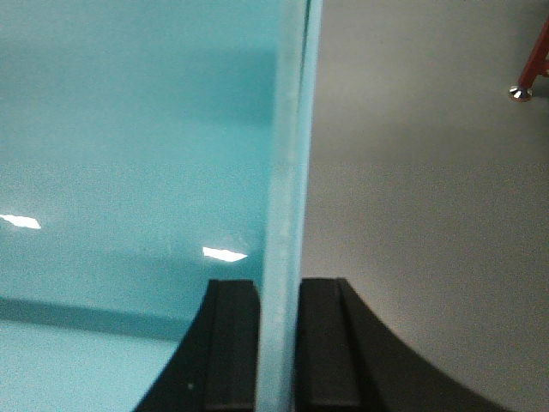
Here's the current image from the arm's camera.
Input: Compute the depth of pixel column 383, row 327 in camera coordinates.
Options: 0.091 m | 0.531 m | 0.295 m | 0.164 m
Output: 0.091 m
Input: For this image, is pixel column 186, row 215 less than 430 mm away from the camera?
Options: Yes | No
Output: Yes
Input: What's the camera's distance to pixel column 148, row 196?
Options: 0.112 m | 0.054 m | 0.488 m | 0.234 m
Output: 0.234 m
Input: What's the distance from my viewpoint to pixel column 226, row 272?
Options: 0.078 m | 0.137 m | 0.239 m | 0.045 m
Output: 0.239 m
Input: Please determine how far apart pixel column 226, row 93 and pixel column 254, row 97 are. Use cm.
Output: 1.6 cm.
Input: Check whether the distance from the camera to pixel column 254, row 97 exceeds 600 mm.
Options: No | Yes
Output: No
